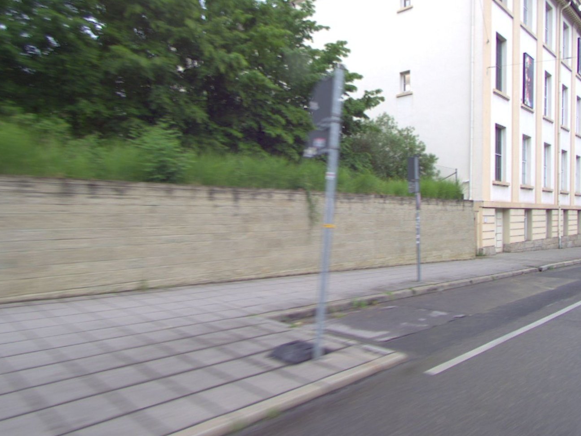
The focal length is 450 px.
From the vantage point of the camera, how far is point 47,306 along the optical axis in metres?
6.82

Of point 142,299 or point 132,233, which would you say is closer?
point 142,299

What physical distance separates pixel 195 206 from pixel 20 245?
351cm

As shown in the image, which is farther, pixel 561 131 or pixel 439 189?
pixel 561 131

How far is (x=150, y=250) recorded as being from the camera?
8.87 metres

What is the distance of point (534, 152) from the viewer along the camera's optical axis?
28746 millimetres

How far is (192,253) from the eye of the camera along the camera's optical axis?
9.59 metres

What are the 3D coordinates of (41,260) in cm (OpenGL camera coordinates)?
(-422, -69, -740)

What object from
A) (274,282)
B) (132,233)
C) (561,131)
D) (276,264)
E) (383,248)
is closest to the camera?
(132,233)

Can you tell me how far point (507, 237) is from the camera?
25832mm

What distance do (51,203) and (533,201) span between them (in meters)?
28.2

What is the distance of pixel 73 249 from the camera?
25.5ft

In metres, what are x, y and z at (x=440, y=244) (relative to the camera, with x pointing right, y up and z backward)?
(5.95, -1.04, -17.96)

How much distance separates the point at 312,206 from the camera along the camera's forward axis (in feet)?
40.6

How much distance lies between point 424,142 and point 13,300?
2210 centimetres

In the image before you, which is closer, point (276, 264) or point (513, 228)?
point (276, 264)

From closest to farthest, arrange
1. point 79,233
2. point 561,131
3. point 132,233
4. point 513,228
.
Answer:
point 79,233
point 132,233
point 513,228
point 561,131

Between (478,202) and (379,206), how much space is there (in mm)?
8007

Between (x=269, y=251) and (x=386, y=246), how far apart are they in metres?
5.46

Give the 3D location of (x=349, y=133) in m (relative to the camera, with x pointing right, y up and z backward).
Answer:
(2.34, 3.26, -18.03)

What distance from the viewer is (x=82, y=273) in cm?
787

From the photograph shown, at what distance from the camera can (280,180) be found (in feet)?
39.9

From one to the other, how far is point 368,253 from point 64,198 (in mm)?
9415
